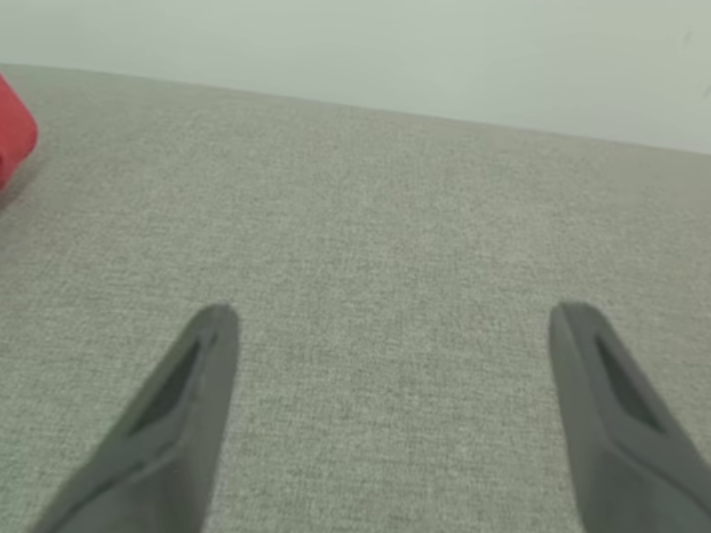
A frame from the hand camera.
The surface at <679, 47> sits 60 cm from the camera.
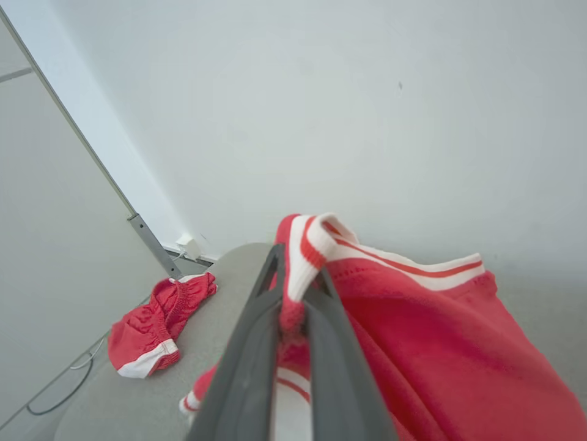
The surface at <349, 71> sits 51 cm from the camera.
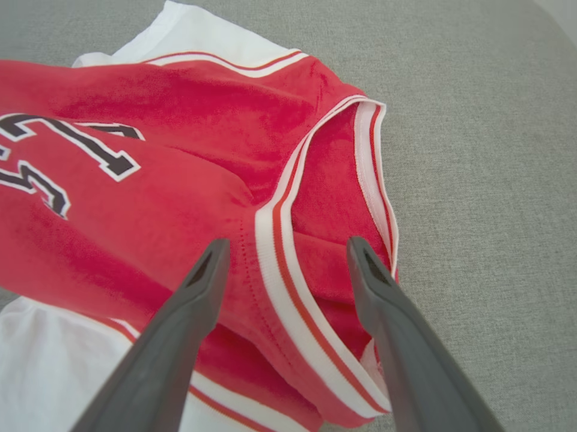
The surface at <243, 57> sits 21 cm from the camera.
